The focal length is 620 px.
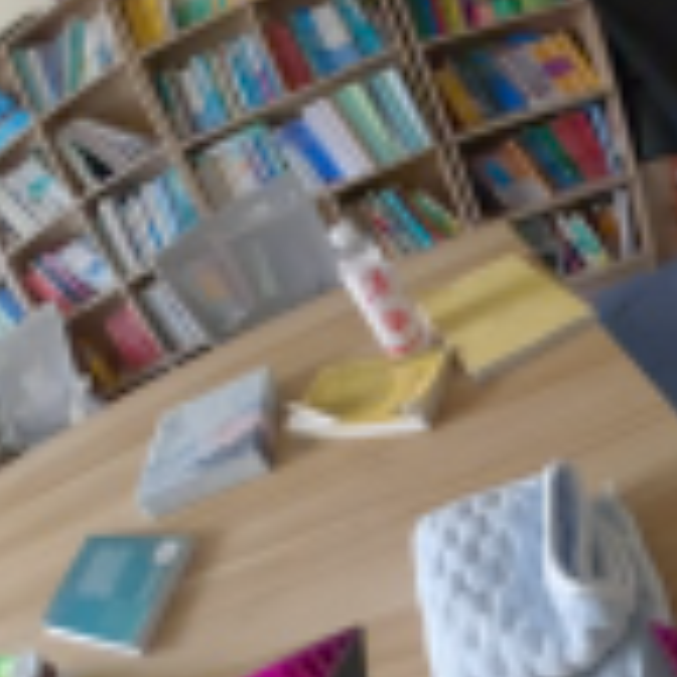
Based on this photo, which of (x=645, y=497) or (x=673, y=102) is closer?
(x=645, y=497)

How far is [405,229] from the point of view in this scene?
2.129m

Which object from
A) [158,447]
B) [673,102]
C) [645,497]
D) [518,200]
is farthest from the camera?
[518,200]

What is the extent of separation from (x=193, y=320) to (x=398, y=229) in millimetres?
854

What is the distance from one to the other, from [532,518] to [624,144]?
1896 mm

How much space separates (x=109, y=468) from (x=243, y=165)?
1.273 m

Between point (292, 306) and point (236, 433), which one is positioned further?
point (292, 306)

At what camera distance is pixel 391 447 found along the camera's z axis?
28.43 inches

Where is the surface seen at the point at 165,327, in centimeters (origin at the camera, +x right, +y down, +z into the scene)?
(-65.9, -5.0, 227.3)

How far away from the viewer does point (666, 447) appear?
522 mm

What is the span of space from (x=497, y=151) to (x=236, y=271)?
99.5 centimetres

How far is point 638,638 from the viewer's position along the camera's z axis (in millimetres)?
342

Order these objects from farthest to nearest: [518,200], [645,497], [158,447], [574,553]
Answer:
[518,200] → [158,447] → [645,497] → [574,553]

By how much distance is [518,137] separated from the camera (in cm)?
199.3

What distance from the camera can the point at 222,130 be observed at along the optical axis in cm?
197.8

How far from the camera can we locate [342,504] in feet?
2.232

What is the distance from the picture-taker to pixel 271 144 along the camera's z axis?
6.572 feet

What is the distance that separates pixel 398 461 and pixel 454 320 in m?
0.260

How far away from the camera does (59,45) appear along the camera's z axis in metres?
1.774

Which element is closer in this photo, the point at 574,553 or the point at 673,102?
the point at 574,553

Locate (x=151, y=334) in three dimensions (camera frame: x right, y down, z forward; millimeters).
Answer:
(-710, -26, 2253)

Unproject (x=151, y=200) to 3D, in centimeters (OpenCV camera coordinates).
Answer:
(-66.8, -47.9, 205.2)

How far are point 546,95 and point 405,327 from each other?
1.480 metres
